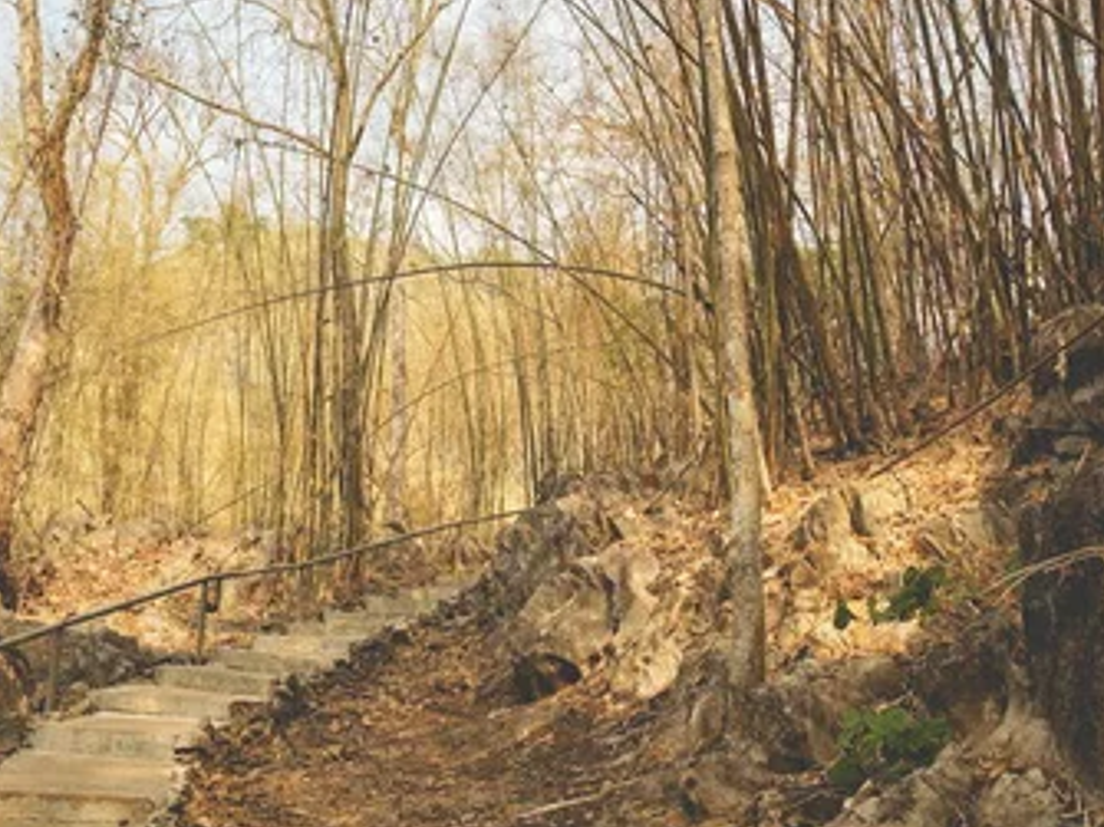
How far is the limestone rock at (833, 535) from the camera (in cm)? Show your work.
Opposite edges: (816, 497), (848, 580)
Physical size ≈ 27.3 cm
Apparent size = √((848 − 816)² + (580 − 497)²) = 89 px
Focal length ≈ 1070 px
Distance from the camera = focal length × physical size ÷ apparent size = 1070 × 27.3 ÷ 89 = 328.2 cm
